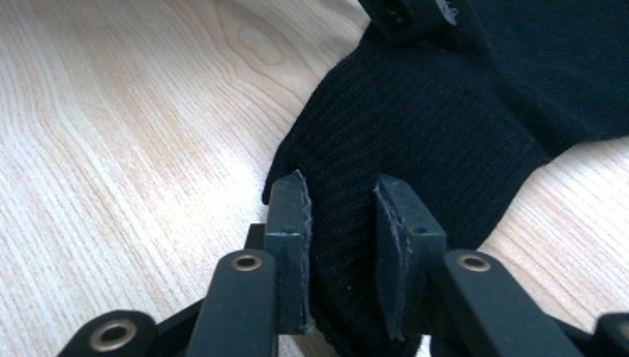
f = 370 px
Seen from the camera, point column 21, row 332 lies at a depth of 9.2 centimeters.
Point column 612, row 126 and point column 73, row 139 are 19.4 centimeters apart.
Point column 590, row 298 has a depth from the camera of 11.5 centimeters.
